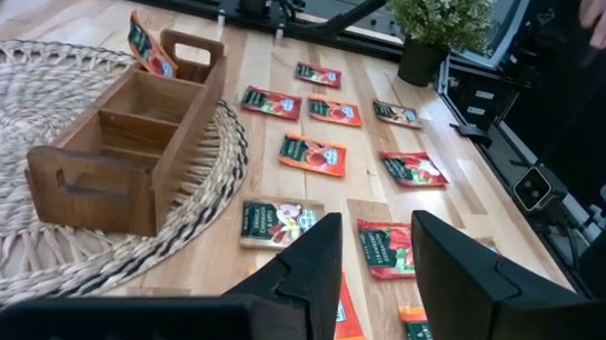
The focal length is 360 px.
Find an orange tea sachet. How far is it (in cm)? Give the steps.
Pixel: (308, 153)
Edges: (282, 147), (343, 162)
Size in the image = √((343 − 282)² + (162 − 147)²) = 63 px
Actual size ≈ 7.3 cm
Depth = focal length × actual size / size in the image = 360 × 7.3 / 63 = 41.7 cm
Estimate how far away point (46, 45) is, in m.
0.431
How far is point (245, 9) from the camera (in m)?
0.672
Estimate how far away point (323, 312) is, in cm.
7.2
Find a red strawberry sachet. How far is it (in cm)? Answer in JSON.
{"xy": [385, 237], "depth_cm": 34.5}
